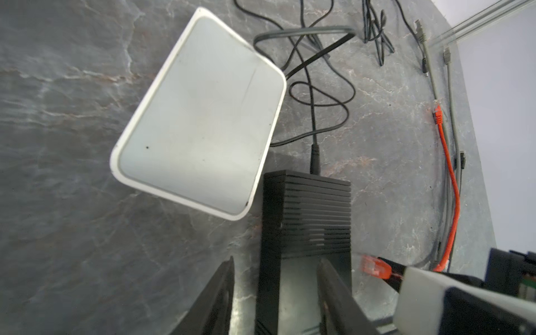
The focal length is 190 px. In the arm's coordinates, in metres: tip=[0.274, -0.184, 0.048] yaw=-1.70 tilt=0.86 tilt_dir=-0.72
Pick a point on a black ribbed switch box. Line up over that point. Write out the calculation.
Black ribbed switch box: pixel (304, 208)
Where the gripper would land: (239, 258)
Error right in the image ~ 0.033 m
Error up in the image ~ 0.030 m
Image right, in the arm's axes = (cos(yaw), sin(yaw)) = (cos(-1.70), sin(-1.70)) = (-0.129, -0.992)
Image up, in the arm's axes = (-sin(yaw), cos(yaw)) = (0.992, -0.129)
Move = error right * image right + error up * image up = 0.033 * (-0.129, -0.992) + 0.030 * (0.992, -0.129) = (0.026, -0.037) m
Target = tip + move = (0.274, -0.184) + (0.026, -0.037) = (0.300, -0.221) m
Distance to move = sqrt(0.026**2 + (-0.037)**2) = 0.045 m
Already lined up (within 0.02 m)? 0.045 >= 0.02, so no
